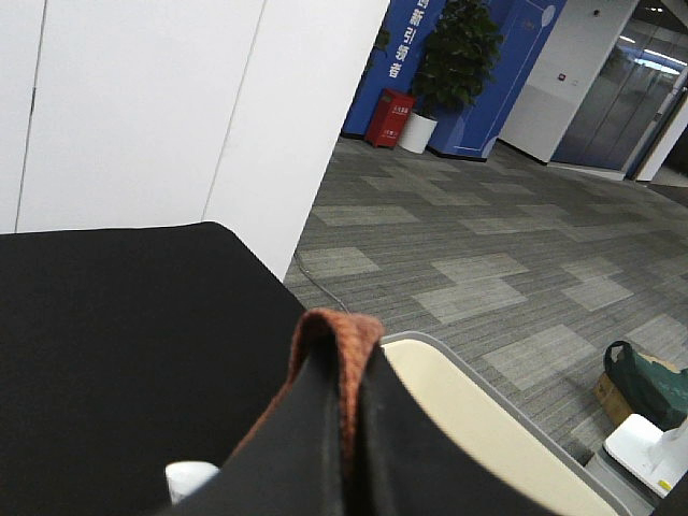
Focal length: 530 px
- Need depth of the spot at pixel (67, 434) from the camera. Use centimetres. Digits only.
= 66.4
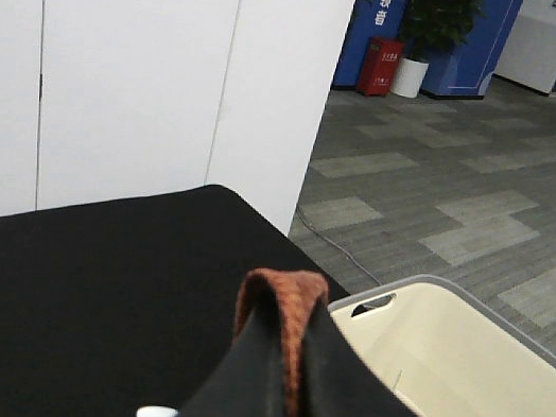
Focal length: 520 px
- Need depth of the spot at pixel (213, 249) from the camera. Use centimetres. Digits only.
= 105.2
